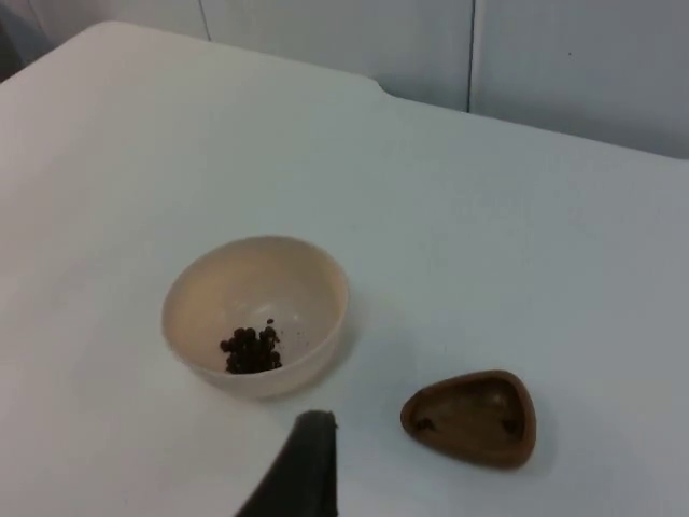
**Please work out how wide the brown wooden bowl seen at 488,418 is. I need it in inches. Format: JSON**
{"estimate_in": 2.5}

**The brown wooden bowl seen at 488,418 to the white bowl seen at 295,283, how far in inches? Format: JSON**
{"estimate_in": 7.7}

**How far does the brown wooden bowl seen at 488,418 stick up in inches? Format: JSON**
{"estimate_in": 1.1}

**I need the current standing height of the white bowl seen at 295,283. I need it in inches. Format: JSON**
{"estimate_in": 2.7}

